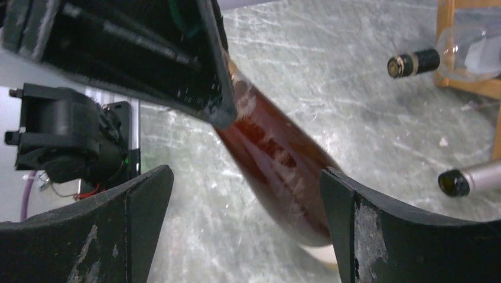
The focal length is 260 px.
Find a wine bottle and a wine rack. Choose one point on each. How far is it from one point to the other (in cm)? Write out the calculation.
Wine bottle: pixel (280, 159), depth: about 14.6 cm
Wine rack: pixel (487, 88), depth: about 31.9 cm
Gap across the image: about 28.8 cm
Depth gap = 31.9 - 14.6 = 17.3 cm
Distance = sqrt(gap across the image^2 + depth gap^2) = sqrt(28.8^2 + 17.3^2) = 33.6 cm
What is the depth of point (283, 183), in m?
0.149
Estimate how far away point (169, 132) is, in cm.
39.0
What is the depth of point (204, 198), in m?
0.350
